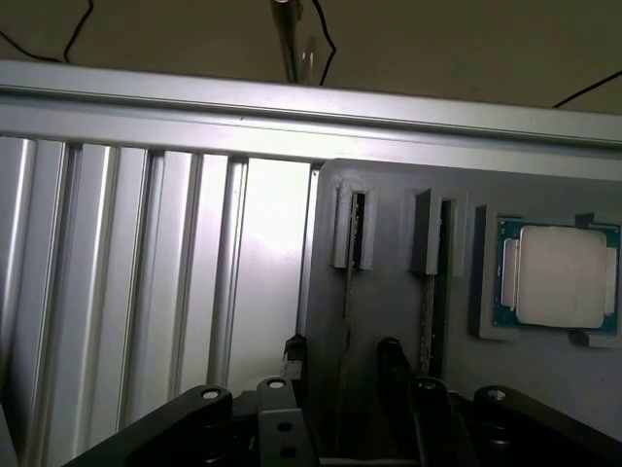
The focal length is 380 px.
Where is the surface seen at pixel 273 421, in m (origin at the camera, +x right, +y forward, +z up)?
(-0.008, 0.086, -0.042)

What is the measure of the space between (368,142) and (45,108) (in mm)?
157

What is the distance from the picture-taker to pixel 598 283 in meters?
0.160

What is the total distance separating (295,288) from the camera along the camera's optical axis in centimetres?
17.8

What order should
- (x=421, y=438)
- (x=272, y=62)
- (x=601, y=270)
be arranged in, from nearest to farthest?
(x=421, y=438) → (x=601, y=270) → (x=272, y=62)

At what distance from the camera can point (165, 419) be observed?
88 millimetres

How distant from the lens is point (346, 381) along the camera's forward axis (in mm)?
170

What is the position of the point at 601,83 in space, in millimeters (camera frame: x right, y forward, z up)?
(807, 1050, 429)

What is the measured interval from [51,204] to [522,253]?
0.214 m

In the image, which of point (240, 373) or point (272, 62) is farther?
point (272, 62)

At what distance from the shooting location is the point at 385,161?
181mm

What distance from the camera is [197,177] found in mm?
182

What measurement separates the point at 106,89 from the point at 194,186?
0.202 feet

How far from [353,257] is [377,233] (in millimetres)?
27

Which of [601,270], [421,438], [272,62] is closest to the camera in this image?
[421,438]

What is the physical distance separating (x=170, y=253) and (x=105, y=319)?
0.142 ft

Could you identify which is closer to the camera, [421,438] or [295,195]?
[421,438]

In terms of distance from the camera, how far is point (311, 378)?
17.0 cm

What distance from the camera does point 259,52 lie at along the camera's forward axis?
1.037 meters

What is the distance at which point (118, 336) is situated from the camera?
0.177m

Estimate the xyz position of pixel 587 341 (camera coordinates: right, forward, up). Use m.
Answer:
(0.119, 0.162, -0.044)

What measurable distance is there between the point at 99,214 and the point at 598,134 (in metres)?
0.241
